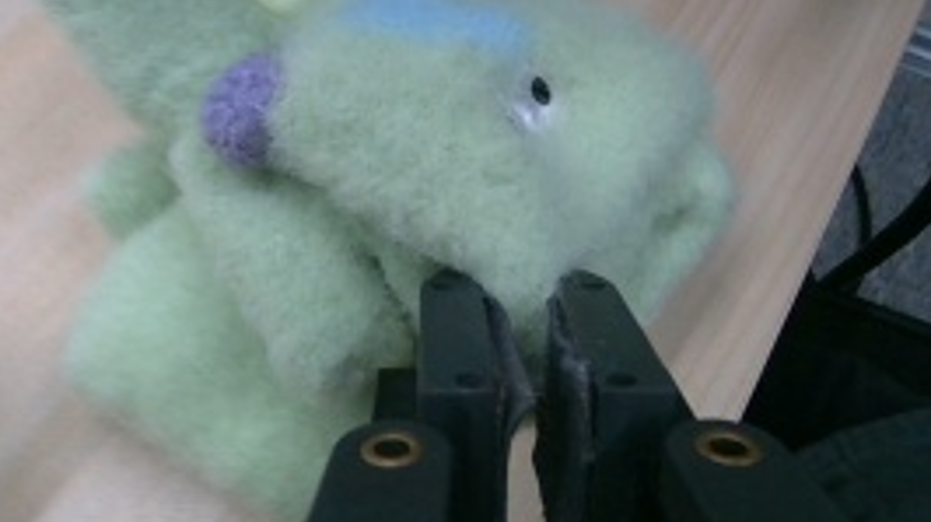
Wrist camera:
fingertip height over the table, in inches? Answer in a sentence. The tips are 1.4 in up.
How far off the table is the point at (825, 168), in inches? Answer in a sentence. It's 0.0 in up.
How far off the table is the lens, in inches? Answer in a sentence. The camera is at 5.5 in.
